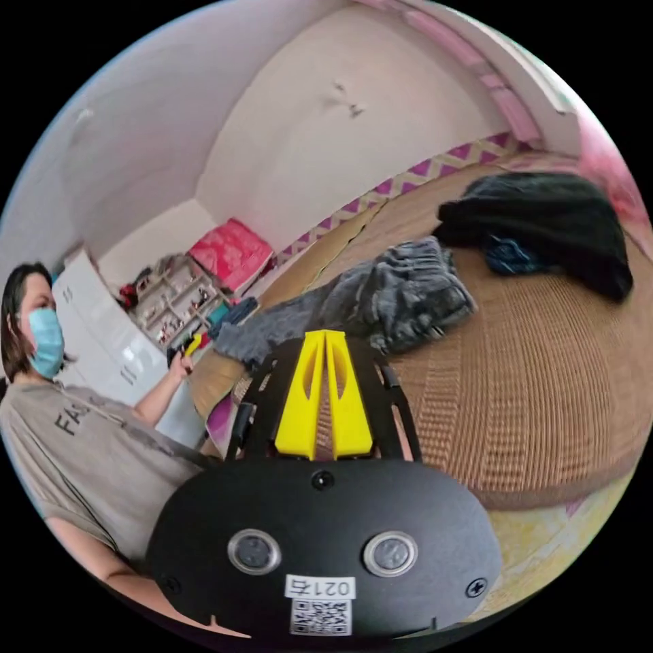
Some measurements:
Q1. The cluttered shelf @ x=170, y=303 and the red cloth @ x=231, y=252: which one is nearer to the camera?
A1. cluttered shelf

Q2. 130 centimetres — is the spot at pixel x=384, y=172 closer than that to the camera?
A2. no

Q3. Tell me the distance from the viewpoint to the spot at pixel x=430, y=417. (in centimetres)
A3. 22.1

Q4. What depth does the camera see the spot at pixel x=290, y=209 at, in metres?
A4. 2.525

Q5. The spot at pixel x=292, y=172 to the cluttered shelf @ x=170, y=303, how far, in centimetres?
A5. 270.7

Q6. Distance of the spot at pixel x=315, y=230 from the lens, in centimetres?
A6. 262.7

